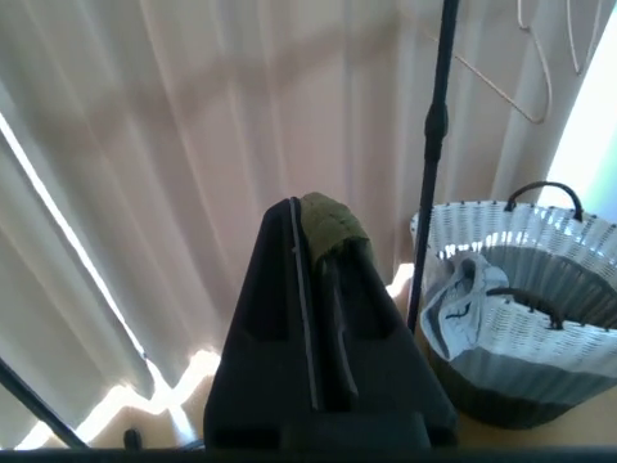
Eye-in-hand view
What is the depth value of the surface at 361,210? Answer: Looks like 1.139 m.
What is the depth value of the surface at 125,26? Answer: Looks like 0.630 m.
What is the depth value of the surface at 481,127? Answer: Looks like 1.157 m.
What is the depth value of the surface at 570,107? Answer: Looks like 1.250 m.
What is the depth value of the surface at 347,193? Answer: Looks like 1.057 m.
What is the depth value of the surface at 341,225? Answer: Looks like 0.098 m.
